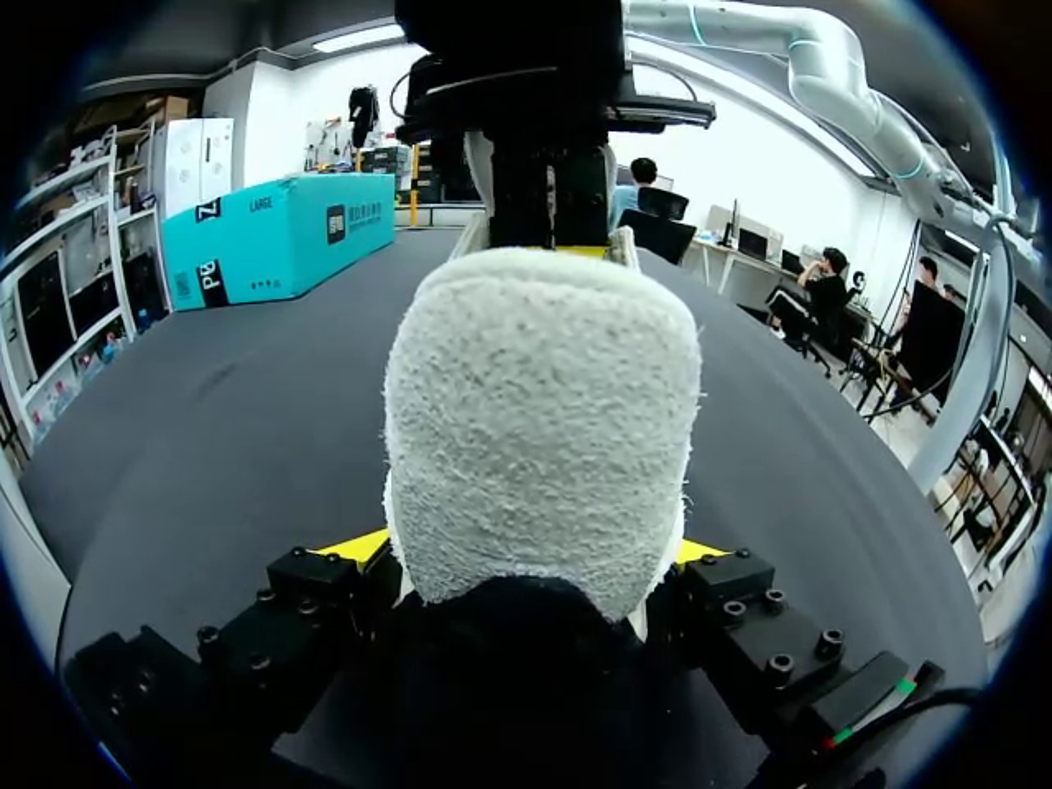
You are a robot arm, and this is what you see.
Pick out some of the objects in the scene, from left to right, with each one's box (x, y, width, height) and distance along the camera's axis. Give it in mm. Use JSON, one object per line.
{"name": "black office chair", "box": [618, 209, 79, 56], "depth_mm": 1643}
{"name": "black office chair", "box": [638, 186, 51, 34], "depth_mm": 1519}
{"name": "white desk", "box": [681, 238, 193, 101], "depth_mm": 2676}
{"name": "computer monitor", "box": [738, 228, 30, 32], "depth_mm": 2569}

